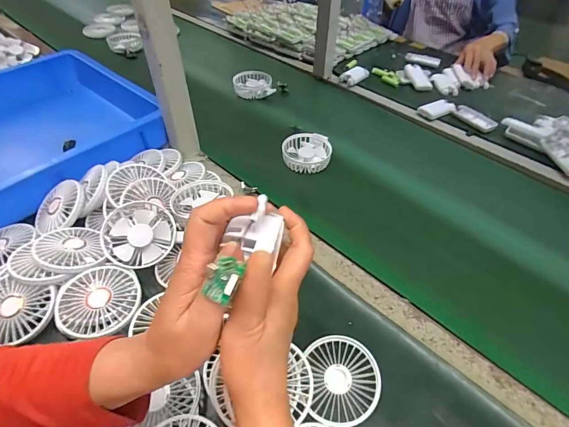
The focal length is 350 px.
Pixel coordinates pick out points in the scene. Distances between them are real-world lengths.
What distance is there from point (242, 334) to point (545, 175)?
0.671 metres

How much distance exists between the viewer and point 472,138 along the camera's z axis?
2.321ft

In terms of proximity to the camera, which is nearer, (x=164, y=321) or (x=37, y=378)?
(x=164, y=321)

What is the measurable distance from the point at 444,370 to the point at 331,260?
0.620ft

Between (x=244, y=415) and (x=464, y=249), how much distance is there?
1.341 feet

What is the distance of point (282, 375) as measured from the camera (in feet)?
0.823

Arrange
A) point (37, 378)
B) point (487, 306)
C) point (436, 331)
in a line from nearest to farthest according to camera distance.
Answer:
point (37, 378) < point (436, 331) < point (487, 306)

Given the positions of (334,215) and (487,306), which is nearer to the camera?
(487,306)

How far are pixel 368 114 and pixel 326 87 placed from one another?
0.515 ft

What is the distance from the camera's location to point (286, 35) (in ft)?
3.159

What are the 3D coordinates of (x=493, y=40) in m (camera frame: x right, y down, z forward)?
(0.585, -0.483, 0.923)

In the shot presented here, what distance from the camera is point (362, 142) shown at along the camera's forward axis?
78.1 centimetres

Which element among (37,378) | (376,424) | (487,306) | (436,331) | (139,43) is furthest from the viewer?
(139,43)

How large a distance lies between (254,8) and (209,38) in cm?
18.5

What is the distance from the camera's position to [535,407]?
371mm

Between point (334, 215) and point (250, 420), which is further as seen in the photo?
point (334, 215)

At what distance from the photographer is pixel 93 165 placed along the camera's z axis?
1.881 feet

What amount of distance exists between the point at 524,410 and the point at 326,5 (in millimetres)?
775

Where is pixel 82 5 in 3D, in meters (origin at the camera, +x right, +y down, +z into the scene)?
(-0.706, -0.735, 1.233)

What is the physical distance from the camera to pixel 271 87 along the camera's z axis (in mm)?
799

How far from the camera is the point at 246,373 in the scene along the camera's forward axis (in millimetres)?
245

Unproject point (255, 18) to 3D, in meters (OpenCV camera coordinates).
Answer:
(-0.082, -0.571, 0.999)

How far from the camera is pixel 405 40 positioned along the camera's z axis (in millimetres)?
1090
